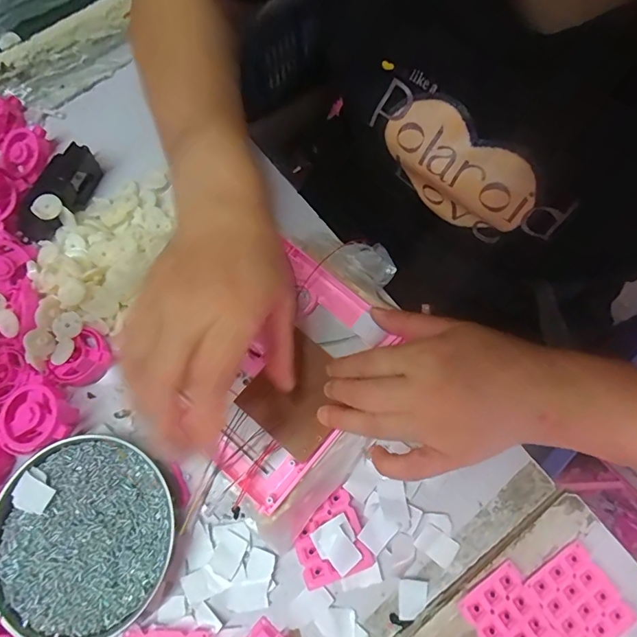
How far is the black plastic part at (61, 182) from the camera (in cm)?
39.2
